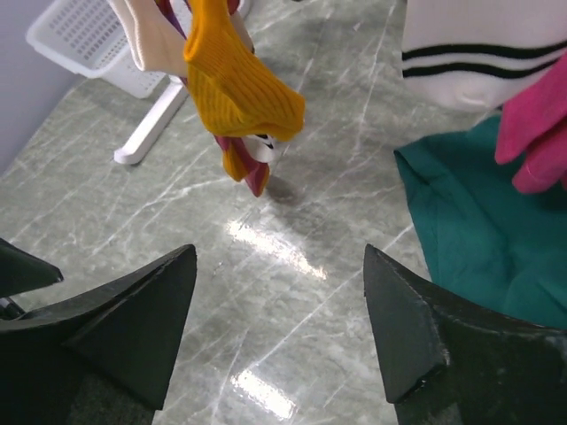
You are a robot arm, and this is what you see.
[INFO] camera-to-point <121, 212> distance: 52.6 centimetres
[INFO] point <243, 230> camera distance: 45.5 centimetres
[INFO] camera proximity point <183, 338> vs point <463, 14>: point <463, 14>
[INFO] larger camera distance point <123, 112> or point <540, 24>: point <123, 112>
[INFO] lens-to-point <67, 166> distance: 60.1 centimetres
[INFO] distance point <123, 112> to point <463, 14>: 59.7 centimetres
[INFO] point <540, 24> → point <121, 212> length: 53.0 centimetres
